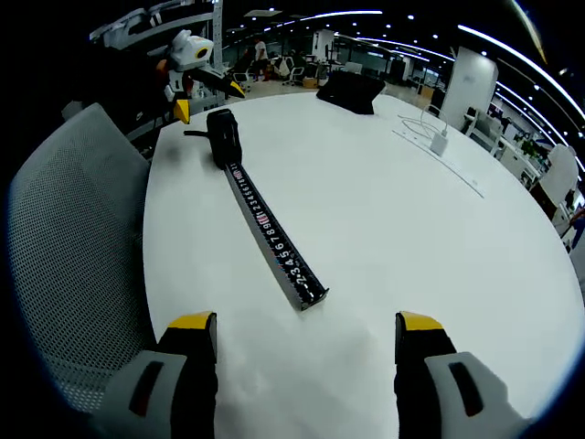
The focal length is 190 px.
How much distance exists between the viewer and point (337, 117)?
0.467 meters

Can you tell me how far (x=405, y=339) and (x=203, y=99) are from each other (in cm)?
121.6

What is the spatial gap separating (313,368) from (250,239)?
142mm

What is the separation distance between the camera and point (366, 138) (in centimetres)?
38.7

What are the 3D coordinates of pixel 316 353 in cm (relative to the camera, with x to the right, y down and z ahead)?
(1.4, 10.5, 13.3)

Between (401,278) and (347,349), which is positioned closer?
(347,349)

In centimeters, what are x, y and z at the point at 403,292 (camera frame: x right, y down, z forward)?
(10.5, 6.8, 16.8)

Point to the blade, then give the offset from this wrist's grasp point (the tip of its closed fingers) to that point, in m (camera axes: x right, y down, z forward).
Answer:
(271, 234), offset (-0.032, -0.052, 0.066)

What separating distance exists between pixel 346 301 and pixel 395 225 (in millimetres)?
121

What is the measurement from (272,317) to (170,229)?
0.168 meters

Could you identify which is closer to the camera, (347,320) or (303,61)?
(347,320)

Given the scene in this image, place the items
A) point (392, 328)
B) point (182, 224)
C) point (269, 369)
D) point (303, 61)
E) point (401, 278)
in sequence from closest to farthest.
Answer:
1. point (269, 369)
2. point (392, 328)
3. point (401, 278)
4. point (182, 224)
5. point (303, 61)

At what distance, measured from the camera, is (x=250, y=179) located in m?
0.247

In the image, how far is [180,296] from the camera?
0.155 metres

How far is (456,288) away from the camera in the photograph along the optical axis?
0.546 feet

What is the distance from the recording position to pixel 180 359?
5.3 centimetres

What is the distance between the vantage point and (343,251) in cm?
19.9

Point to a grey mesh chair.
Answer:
[73,256]

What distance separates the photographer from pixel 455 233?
220 millimetres
